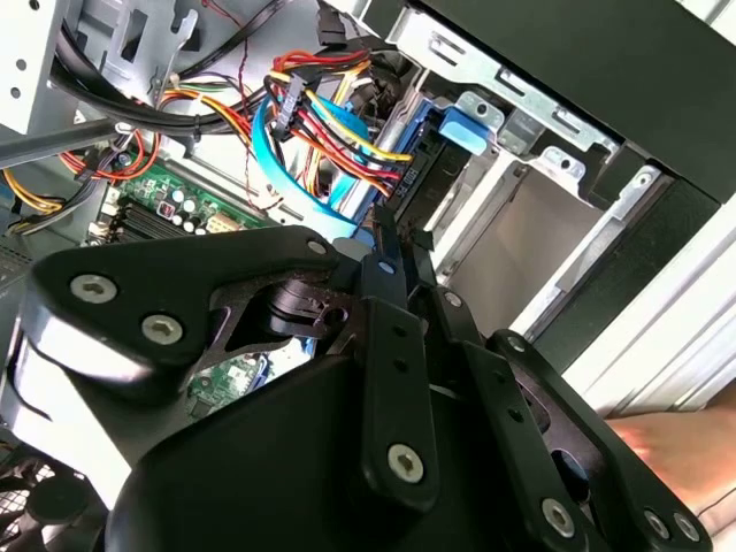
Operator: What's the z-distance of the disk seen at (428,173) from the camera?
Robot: I'd estimate 0.175 meters.
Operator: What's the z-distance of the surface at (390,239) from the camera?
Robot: Roughly 0.145 meters.
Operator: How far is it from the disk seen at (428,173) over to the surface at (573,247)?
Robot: Around 0.064 meters.
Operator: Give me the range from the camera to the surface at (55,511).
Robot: Maybe 0.315 meters.
